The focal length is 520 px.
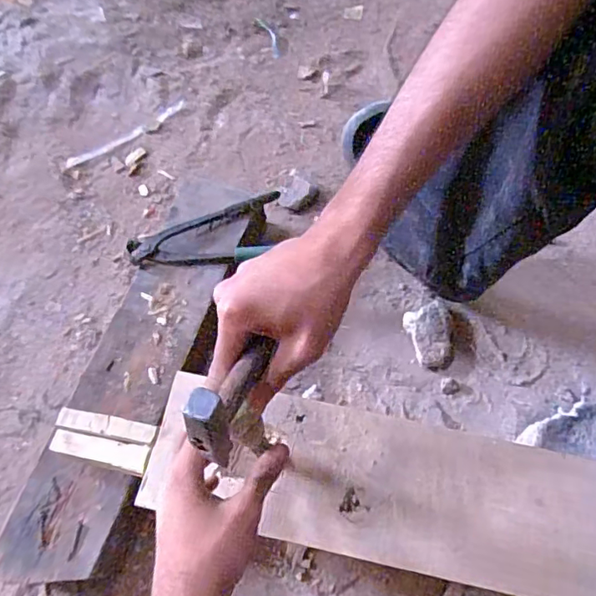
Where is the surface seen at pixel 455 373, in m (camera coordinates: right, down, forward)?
(0.208, 0.100, 0.692)

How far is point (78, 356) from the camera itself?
2.385 ft

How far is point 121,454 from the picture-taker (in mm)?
526

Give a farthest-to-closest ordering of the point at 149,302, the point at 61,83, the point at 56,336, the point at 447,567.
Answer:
the point at 61,83 > the point at 56,336 > the point at 149,302 > the point at 447,567

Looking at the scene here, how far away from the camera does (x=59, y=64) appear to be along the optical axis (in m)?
0.97

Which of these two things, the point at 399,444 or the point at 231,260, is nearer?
the point at 399,444

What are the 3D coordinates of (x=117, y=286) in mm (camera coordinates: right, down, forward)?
(-265, -17, 770)

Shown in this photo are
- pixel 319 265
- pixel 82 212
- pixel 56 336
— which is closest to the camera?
pixel 319 265

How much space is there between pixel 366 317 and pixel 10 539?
0.49 m

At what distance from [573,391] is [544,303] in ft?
0.41

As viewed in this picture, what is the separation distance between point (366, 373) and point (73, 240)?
1.607ft

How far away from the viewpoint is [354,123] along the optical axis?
2.078 ft

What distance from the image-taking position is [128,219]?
2.691 feet

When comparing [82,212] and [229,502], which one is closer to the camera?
[229,502]

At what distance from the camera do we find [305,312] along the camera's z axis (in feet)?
1.10

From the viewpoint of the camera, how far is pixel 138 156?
875mm

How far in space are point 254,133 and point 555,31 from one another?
0.63m

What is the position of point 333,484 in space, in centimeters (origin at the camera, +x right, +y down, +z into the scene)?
(3.5, 18.3, 51.5)

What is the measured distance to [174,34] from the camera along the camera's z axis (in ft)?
3.28

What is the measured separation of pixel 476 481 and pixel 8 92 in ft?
3.21

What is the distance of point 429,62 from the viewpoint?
1.047ft

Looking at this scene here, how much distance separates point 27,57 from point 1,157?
0.747 ft
